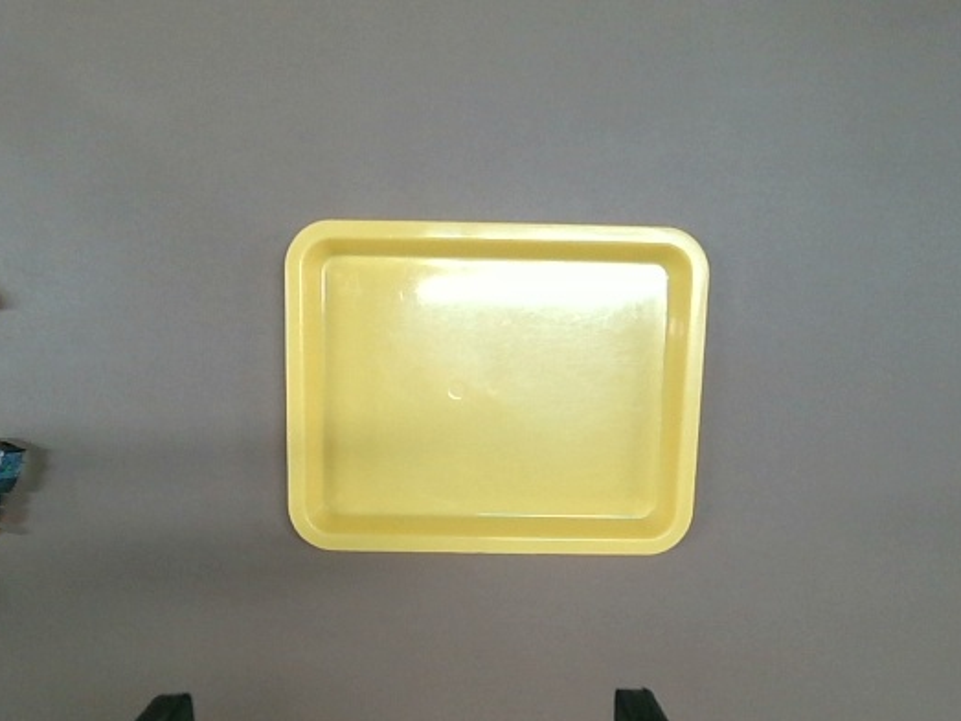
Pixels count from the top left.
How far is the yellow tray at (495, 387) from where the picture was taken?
0.595 meters
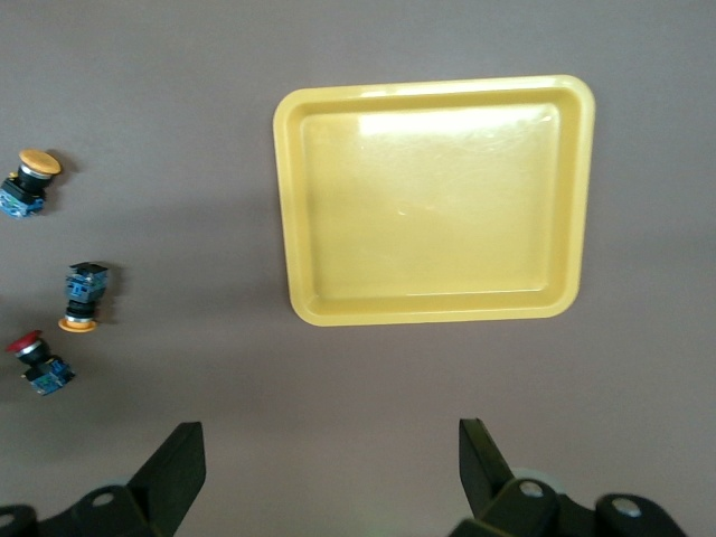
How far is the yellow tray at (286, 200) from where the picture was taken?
0.479 meters
